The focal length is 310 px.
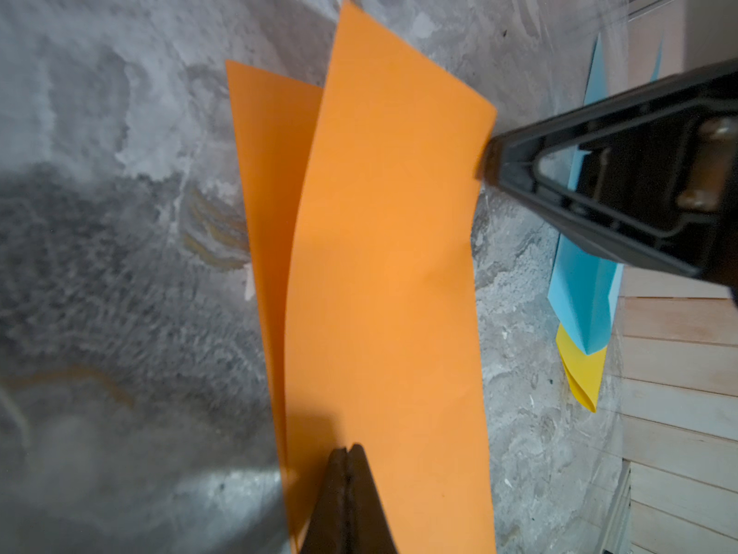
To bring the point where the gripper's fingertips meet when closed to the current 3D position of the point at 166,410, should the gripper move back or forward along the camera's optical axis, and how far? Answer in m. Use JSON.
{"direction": "back", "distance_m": 0.032}

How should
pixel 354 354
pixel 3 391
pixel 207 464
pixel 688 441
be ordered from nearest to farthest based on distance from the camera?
1. pixel 3 391
2. pixel 207 464
3. pixel 354 354
4. pixel 688 441

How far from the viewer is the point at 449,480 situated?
0.140 m

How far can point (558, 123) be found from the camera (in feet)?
0.345

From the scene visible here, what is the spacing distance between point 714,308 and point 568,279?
407 millimetres

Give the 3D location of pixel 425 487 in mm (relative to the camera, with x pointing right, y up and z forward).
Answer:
(22, -79, 126)

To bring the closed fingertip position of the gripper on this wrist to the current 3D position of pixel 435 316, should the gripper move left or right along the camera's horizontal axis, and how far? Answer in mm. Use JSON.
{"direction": "right", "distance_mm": 33}

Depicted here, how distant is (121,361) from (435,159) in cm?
11.4

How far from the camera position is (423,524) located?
0.126 metres

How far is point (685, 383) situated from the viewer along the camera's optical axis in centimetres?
51.0

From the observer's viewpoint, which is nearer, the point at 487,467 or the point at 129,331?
the point at 129,331

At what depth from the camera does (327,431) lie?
91 mm

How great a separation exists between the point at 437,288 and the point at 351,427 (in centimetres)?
6.2

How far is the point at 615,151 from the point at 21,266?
171 mm

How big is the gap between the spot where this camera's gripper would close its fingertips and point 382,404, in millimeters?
19

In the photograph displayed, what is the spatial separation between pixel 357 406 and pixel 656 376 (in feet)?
2.127

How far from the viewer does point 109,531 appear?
2.19 inches

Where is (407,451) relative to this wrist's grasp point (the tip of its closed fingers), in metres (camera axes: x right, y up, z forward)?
(0.020, -0.010, 0.023)

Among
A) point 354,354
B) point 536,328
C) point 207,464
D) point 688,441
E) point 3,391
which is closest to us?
point 3,391

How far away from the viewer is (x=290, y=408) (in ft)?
0.271

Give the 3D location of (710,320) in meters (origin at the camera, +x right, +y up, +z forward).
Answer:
(0.498, -0.060, 0.486)

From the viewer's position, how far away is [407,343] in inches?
4.58

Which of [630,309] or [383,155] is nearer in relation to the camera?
[383,155]

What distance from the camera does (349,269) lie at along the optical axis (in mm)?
96

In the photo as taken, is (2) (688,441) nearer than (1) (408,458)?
No

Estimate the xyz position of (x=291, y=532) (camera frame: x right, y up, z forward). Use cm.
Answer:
(-2.2, -6.7, 8.4)

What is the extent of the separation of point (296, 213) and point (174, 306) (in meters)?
0.037
